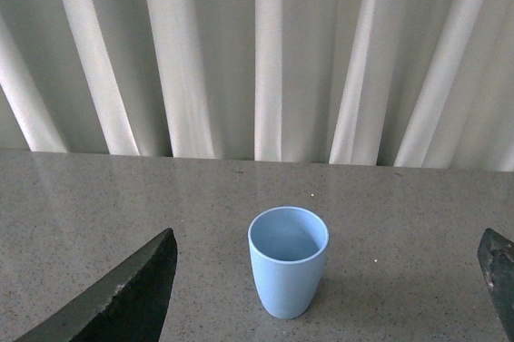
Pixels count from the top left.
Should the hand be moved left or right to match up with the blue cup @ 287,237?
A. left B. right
A

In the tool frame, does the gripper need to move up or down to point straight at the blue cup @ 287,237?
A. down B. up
A

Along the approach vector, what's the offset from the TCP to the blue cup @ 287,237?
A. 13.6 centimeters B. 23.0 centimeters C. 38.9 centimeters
B

